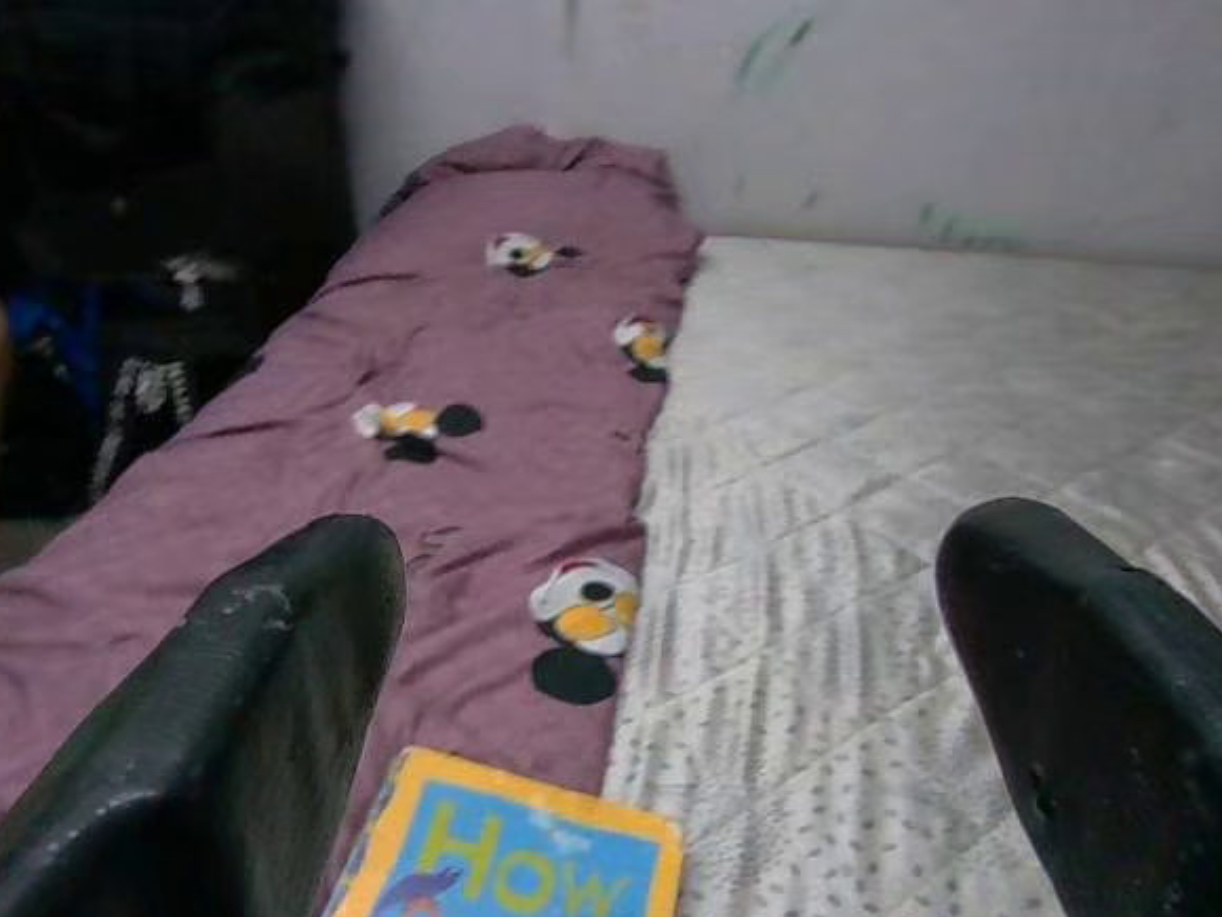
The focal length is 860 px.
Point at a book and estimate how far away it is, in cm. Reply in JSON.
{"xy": [496, 911], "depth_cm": 40.8}
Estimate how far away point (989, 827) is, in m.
0.488
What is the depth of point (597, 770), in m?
0.508
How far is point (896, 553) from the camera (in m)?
0.706
